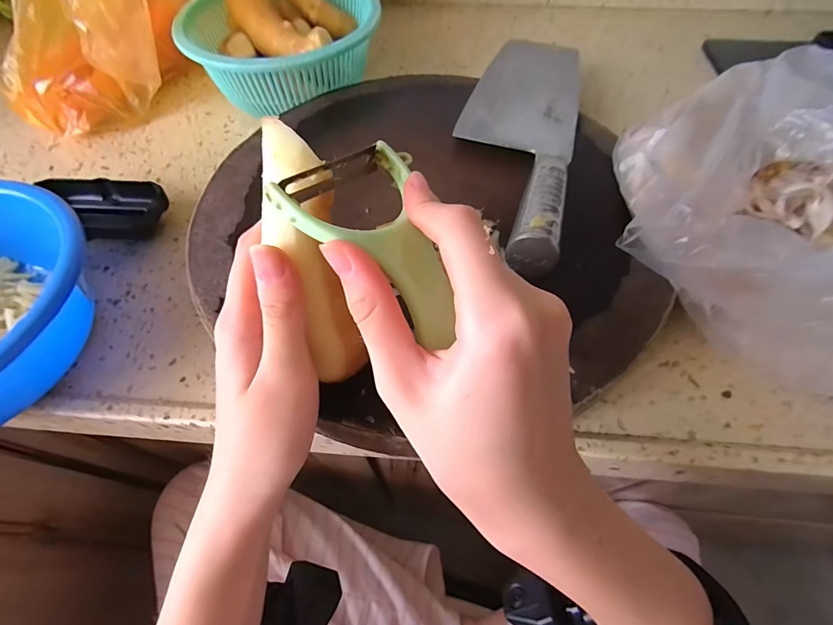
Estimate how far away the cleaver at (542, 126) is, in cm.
32.9
